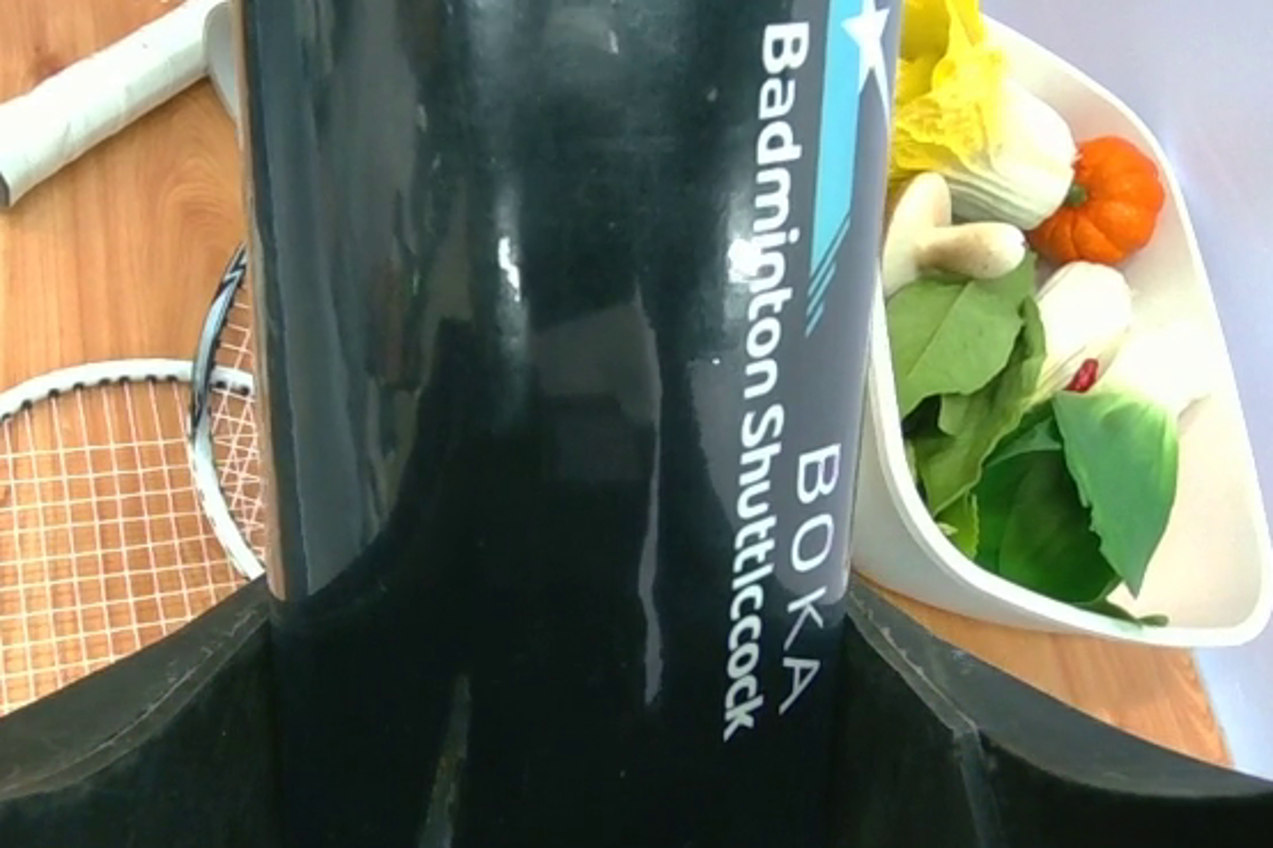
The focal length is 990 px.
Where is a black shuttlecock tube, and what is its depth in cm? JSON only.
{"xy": [568, 111], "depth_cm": 7.5}
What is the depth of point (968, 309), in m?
0.498
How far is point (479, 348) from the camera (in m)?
0.081
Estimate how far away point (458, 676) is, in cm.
9.1
